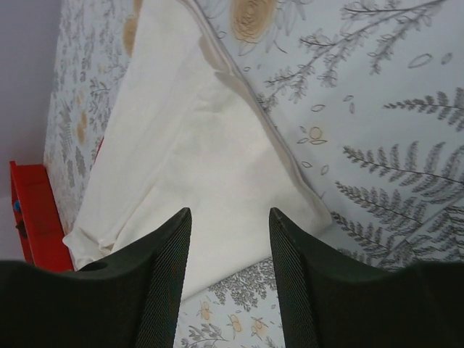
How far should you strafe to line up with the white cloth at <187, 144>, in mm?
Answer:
40 to the left
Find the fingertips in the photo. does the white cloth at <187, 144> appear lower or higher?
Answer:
higher
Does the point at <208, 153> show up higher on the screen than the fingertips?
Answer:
yes
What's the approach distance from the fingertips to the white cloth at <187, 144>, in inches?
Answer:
4.2
